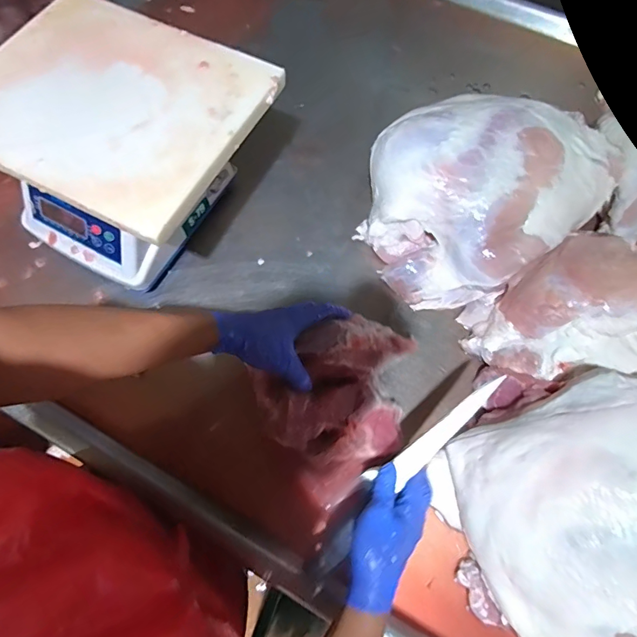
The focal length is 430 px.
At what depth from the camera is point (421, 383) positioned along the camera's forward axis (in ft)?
2.018

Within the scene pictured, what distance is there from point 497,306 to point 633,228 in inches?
9.24

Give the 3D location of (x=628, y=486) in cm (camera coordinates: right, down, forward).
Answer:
(30.2, 16.3, 42.0)

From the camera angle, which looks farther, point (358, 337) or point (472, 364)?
point (472, 364)

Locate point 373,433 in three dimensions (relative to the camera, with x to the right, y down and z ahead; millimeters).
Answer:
(69, 143, 535)

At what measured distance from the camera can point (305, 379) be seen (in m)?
0.487

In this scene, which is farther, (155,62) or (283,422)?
(155,62)

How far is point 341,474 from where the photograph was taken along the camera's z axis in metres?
0.518

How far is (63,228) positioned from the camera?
62.6cm

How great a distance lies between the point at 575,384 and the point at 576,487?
0.398 ft

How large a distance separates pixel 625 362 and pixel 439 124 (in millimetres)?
415

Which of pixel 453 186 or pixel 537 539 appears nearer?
pixel 537 539

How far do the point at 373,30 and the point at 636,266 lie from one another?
27.51 inches

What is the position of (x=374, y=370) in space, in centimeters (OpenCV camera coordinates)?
(7.0, 6.4, 54.0)

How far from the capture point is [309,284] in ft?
2.173

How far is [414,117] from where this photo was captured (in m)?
0.666

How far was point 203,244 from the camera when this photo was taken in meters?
0.685

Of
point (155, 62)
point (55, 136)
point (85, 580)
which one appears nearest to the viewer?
point (85, 580)

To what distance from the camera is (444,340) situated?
25.20 inches

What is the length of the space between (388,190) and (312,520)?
18.41 inches

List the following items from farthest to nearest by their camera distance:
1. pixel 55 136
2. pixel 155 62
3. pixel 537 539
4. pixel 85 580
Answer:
pixel 155 62, pixel 55 136, pixel 537 539, pixel 85 580

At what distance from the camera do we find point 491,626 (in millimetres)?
524

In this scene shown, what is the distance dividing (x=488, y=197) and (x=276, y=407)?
0.403 metres
